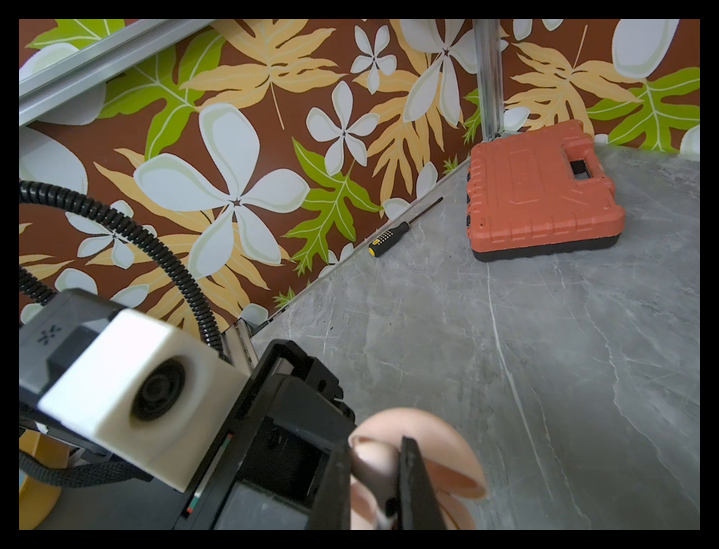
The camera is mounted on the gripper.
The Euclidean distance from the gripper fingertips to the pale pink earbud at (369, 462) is 5 mm.
